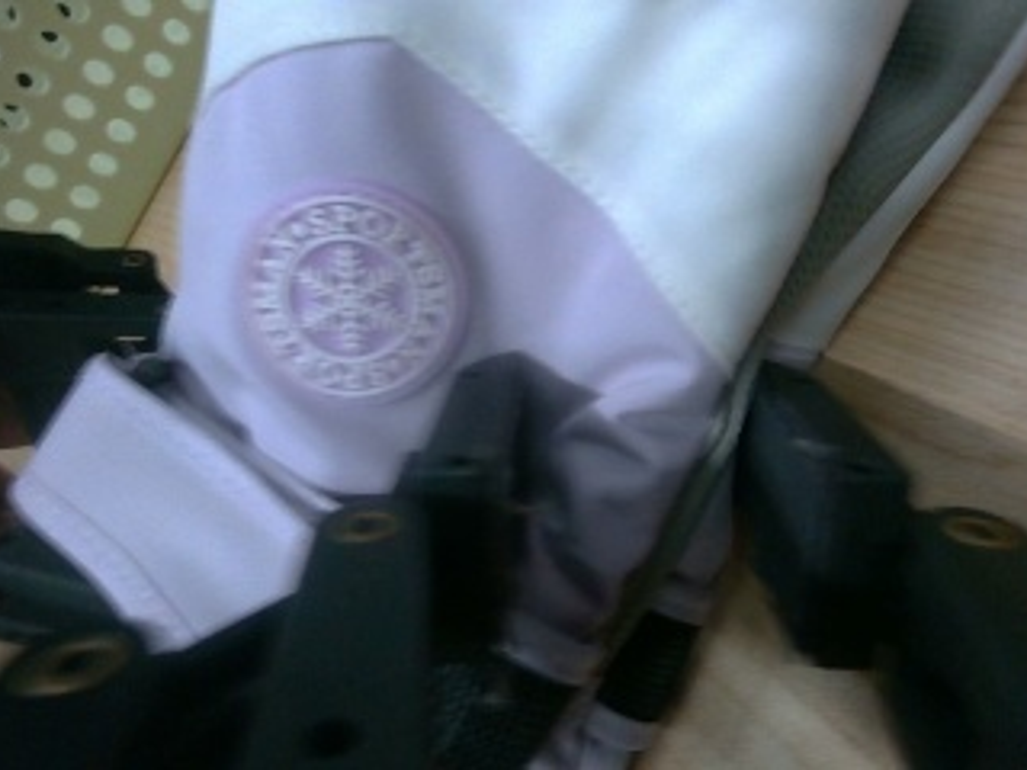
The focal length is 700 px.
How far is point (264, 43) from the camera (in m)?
0.088
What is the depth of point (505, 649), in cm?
8.5
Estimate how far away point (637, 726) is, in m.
0.091
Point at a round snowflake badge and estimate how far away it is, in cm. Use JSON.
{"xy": [354, 274], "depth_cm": 9.1}
